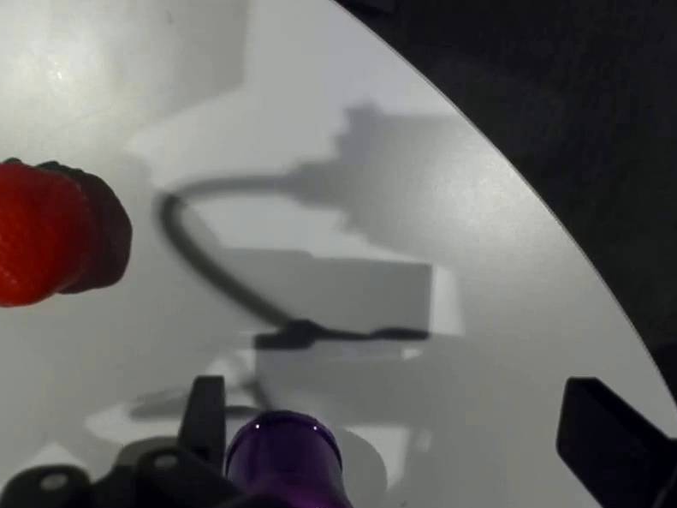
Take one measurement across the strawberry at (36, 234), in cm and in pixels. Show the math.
Real size ≈ 4.3 cm
Edge pixels: (19, 161), (51, 294)
Size in the image = sqrt((51 - 19)^2 + (294 - 161)^2) = 137 px
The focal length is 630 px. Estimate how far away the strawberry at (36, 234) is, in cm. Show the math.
Depth = focal length * real size / size in the image = 630 * 4.3 / 137 = 19.8 cm
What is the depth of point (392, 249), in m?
0.228
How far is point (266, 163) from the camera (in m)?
0.219
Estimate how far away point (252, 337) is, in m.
0.237
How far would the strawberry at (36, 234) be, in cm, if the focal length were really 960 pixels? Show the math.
Depth = focal length * real size / size in the image = 960 * 4.3 / 137 = 30.1 cm
